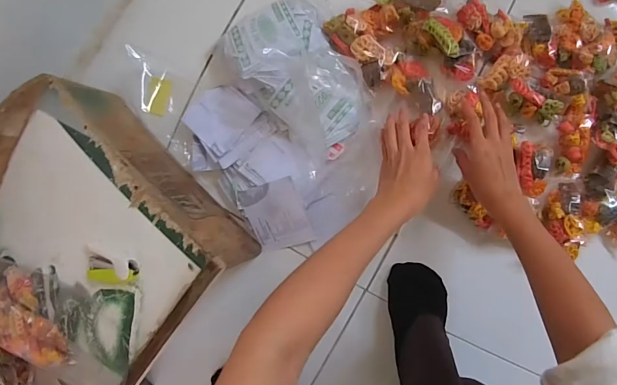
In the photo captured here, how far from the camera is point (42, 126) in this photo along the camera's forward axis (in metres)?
0.501

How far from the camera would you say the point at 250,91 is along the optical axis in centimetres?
58.7

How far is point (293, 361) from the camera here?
284mm

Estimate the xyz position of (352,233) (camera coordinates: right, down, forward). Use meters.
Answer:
(0.041, 0.038, 0.378)

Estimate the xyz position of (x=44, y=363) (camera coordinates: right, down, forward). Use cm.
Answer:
(-41.2, 25.0, 47.1)

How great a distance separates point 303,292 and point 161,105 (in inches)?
18.78

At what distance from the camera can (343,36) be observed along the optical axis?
53.1 centimetres

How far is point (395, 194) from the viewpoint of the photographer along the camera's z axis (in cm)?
42.3

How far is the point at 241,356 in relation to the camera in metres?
0.275

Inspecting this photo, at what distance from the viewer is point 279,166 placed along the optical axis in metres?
0.573

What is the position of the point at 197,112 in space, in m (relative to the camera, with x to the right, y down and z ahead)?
(-0.179, -0.127, 0.613)

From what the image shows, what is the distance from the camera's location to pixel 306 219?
577mm

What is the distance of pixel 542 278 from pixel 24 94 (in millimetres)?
706

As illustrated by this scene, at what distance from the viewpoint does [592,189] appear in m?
0.465

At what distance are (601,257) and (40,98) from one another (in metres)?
0.885
